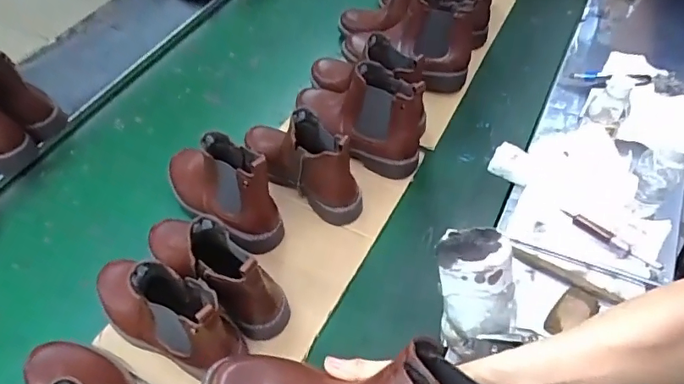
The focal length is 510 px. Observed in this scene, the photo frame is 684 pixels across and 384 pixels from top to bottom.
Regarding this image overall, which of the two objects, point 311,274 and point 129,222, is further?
point 129,222

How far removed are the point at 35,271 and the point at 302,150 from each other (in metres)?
0.466

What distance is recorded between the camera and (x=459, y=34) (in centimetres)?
95.7

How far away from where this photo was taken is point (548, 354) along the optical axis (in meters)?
0.387

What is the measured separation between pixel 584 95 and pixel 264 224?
61.4 cm

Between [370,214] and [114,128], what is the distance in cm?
52.7

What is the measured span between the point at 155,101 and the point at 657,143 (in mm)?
922

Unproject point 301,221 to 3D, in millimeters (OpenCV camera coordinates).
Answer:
(-62, 45, 784)

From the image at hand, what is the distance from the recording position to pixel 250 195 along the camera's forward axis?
2.263ft

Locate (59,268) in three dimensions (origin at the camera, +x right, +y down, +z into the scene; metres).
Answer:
(-0.441, 0.120, 0.792)

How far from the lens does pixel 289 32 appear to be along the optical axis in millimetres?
1167

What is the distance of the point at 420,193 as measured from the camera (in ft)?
2.787

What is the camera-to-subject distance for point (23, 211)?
33.15 inches

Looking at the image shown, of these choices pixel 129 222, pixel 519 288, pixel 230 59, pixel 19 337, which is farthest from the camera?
pixel 230 59

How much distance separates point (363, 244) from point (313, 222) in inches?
3.41

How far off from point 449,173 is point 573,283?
0.285 m

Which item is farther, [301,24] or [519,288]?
[301,24]

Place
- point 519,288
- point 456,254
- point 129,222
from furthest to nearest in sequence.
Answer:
1. point 129,222
2. point 519,288
3. point 456,254

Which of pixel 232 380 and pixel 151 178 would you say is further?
pixel 151 178

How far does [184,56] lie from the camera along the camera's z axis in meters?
1.068

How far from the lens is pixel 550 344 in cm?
39.3

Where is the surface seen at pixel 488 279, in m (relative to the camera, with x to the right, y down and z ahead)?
(0.154, 0.092, 0.534)

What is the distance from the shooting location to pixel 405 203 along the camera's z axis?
82.6cm
